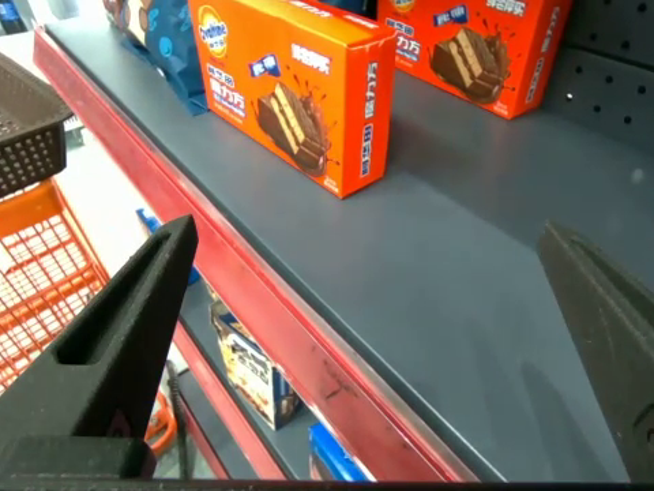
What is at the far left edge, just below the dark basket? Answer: An orange plastic basket.
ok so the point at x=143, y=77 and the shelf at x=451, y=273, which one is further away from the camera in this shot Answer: the point at x=143, y=77
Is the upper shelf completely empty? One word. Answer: No
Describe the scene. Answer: Two black gripper fingers reach over a grey shelf with a red front edge. Orange Ovaltine boxes and a blue package stand toward the back of it. Lower shelves hold more packages, and plastic baskets are visible on the left.
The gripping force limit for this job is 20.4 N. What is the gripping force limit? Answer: The gripping force limit is 20.4 N.
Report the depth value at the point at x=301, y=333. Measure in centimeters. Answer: 26.9 centimetres
